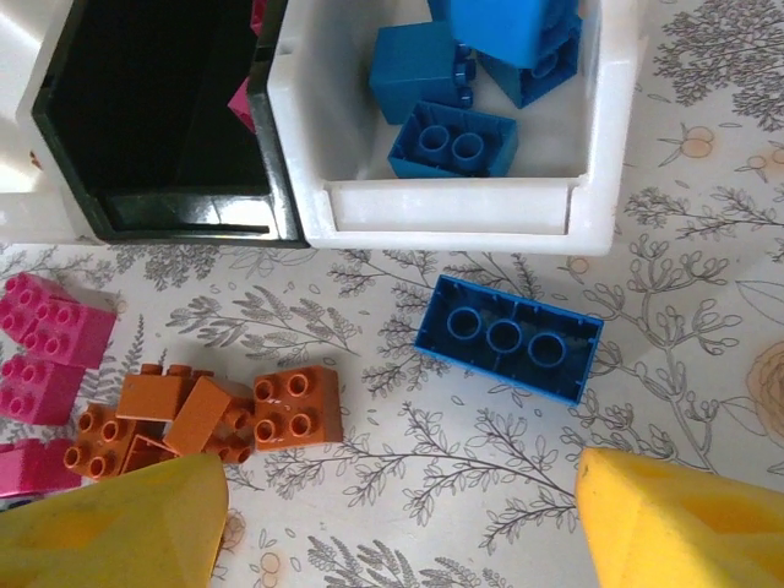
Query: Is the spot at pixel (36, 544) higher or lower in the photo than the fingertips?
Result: lower
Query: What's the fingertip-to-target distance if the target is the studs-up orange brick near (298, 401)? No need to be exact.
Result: ~11 centimetres
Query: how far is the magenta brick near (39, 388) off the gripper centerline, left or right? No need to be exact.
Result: 18 centimetres left
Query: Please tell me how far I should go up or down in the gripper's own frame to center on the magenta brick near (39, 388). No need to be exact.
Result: 8 centimetres down
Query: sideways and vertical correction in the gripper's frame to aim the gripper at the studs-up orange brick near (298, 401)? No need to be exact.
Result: 4 centimetres left / 5 centimetres down
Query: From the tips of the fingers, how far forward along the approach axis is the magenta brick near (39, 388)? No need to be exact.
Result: ~13 centimetres
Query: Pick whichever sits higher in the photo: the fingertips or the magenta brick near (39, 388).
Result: the magenta brick near (39, 388)
